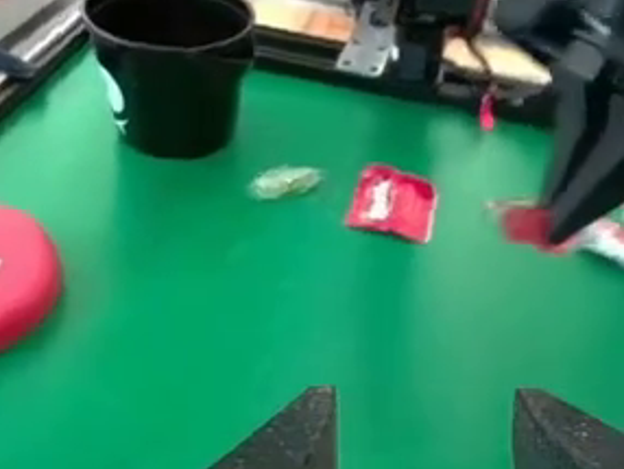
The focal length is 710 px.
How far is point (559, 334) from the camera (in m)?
0.548
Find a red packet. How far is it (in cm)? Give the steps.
Position in the image: (393, 197)
Edges: (357, 194), (434, 211)
Size in the image = √((434 - 357)² + (211 - 194)²) = 79 px
Real size ≈ 7.0 cm
Distance = focal length × real size / size in the image = 710 × 7.0 / 79 = 62.9 cm
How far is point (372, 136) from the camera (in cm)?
71.2
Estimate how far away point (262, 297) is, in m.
0.536
